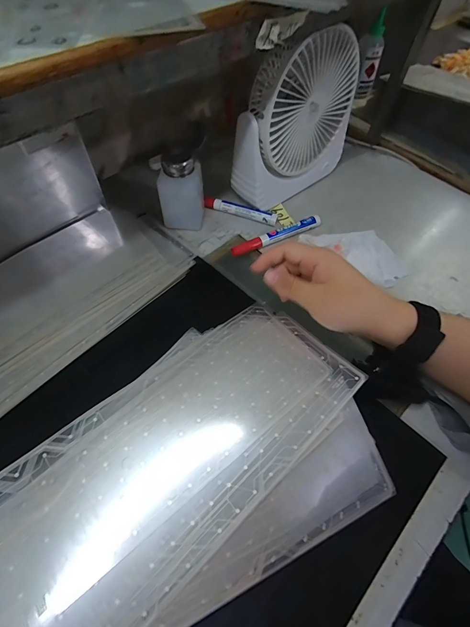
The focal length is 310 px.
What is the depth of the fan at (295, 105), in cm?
42.5
